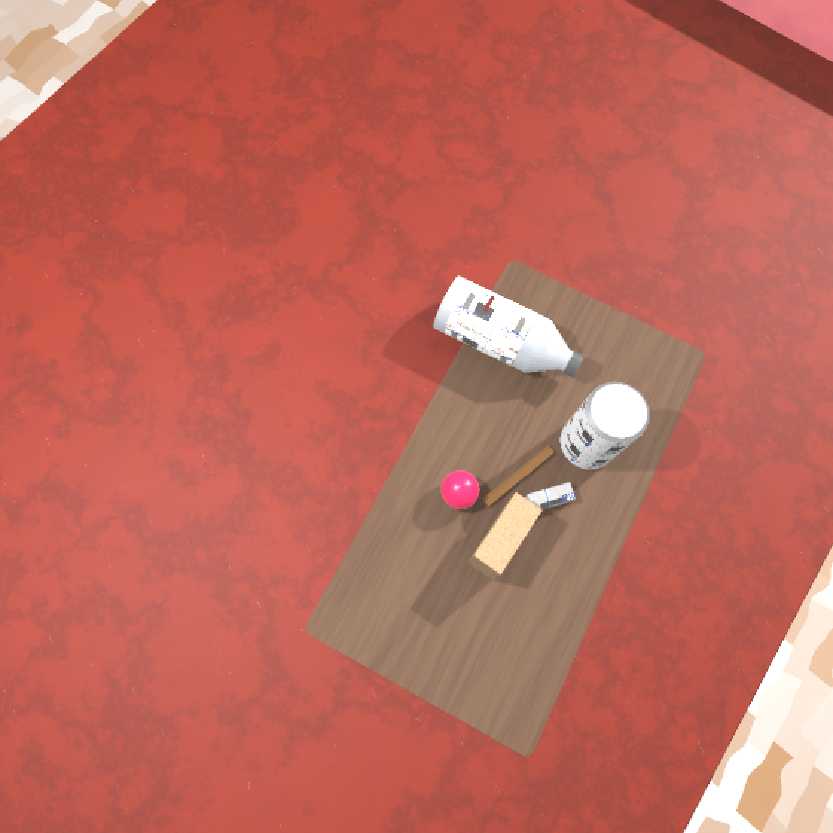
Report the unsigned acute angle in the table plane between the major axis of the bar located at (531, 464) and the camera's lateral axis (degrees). 39
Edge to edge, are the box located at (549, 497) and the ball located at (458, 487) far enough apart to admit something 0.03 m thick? yes
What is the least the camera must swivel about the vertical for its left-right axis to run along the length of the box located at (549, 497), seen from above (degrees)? 16
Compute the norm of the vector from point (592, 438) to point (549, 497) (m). 0.10
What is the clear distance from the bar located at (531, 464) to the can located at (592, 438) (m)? 0.01
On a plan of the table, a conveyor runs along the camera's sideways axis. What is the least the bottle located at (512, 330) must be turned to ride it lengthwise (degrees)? 28
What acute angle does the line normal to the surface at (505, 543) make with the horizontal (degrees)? 90
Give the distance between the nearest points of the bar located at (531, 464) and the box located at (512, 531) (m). 0.01
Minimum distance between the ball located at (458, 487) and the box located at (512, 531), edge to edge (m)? 0.03
